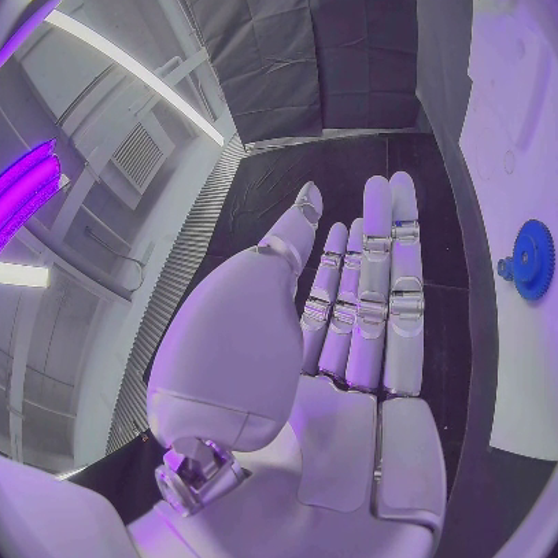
[request] I'd like to know the distance between pixel (442,337) and pixel (406,117).
a: 50 in
b: 28 in
[reply] a
[request] Checking: how far is pixel (141,300) from my camera right now?
a: 58 in
b: 94 in
[reply] a
[request] which one closer to camera, pixel (155,207) or pixel (366,151)?
a: pixel (366,151)
b: pixel (155,207)
[reply] a
[request] Estimate how far pixel (263,84) lies from pixel (366,151) in the physical scene.
a: 276 in
b: 136 in
c: 67 in
d: 33 in
[reply] d
[request] What's the camera's distance to pixel (263,84)?
a: 92 in
b: 9 in
c: 19 in
d: 42 in
[reply] d
[request] I'm wondering how far pixel (280,67) is from pixel (155,207).
a: 41 in
b: 69 in
[reply] b
